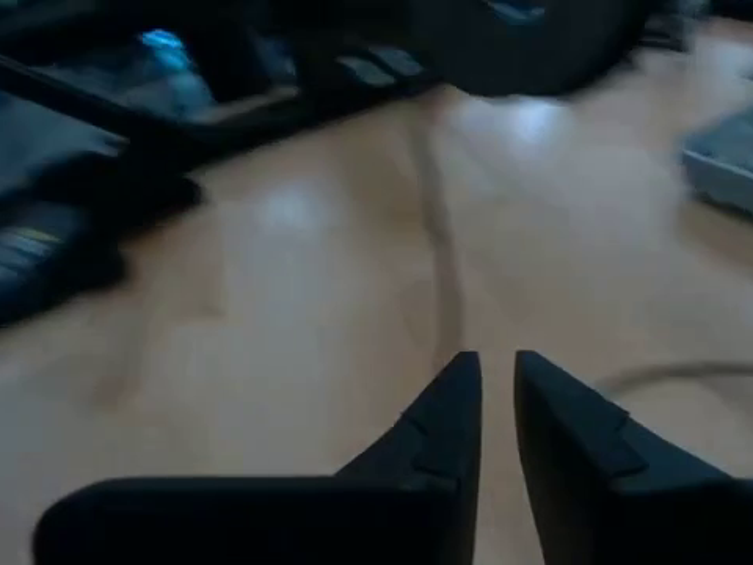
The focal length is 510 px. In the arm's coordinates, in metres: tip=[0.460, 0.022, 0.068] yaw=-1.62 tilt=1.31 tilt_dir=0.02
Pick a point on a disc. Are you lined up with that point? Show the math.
Disc: pixel (535, 47)
Where the gripper would land if lowered vertically: (538, 536)
Offset right in the image ~ 0.024 m
Offset up in the image ~ 0.072 m
Image right, in the arm's axes = (cos(yaw), sin(yaw)) = (cos(-1.62), sin(-1.62)) = (-0.049, -0.999)
Image up, in the arm's axes = (-sin(yaw), cos(yaw)) = (0.999, -0.049)
Move = offset right * image right + offset up * image up = 0.024 * (-0.049, -0.999) + 0.072 * (0.999, -0.049) = (0.071, -0.028) m
New position = tip + move = (0.460, 0.022) + (0.071, -0.028) = (0.531, -0.006) m
Length of the move = sqrt(0.071**2 + (-0.028)**2) = 0.076 m
Lined up (within 0.02 m)? 0.076 >= 0.02, so no
